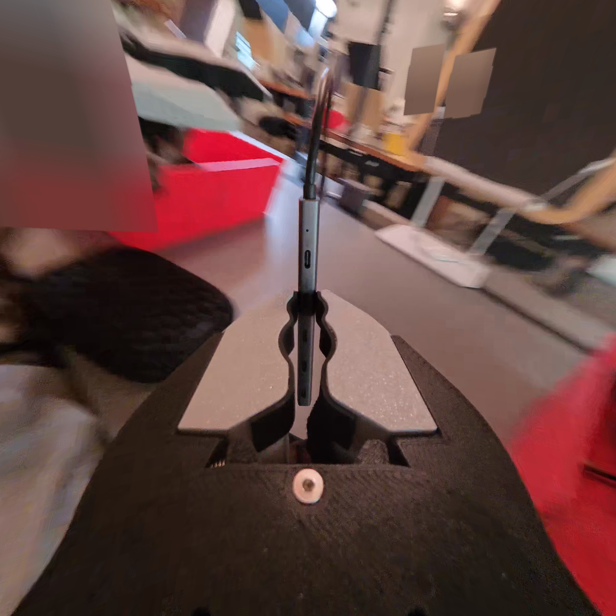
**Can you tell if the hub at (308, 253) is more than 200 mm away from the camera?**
no

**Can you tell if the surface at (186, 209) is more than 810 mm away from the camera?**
no

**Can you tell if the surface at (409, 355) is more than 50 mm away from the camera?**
yes

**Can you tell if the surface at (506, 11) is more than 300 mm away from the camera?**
yes

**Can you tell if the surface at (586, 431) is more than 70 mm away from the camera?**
yes

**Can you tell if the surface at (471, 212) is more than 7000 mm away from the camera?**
no

